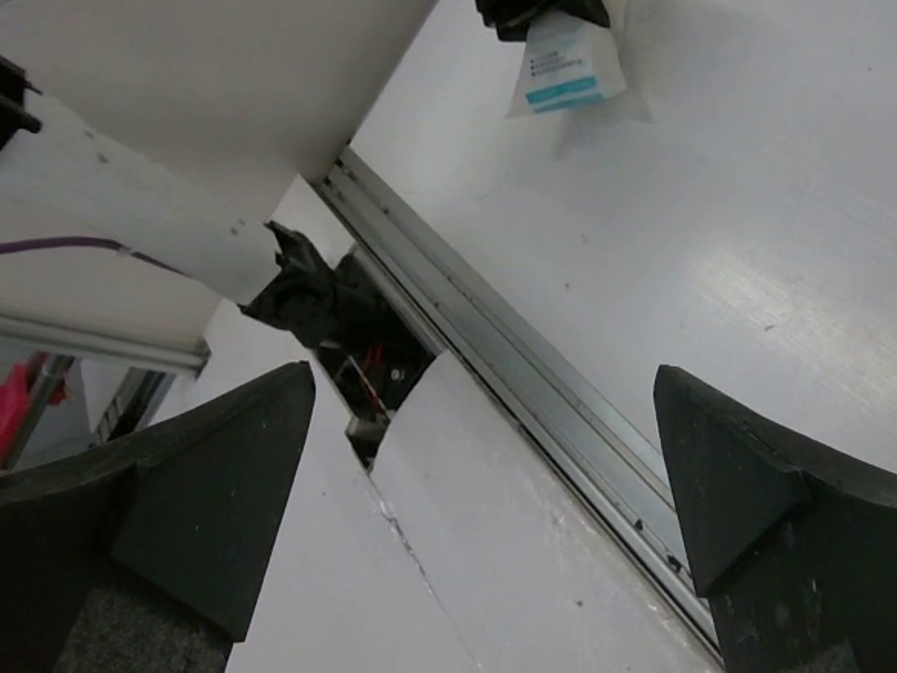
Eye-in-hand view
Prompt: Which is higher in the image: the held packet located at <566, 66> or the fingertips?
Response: The held packet located at <566, 66>.

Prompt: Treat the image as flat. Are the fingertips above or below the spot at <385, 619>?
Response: Above.

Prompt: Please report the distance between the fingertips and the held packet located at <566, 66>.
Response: Approximately 407 mm.

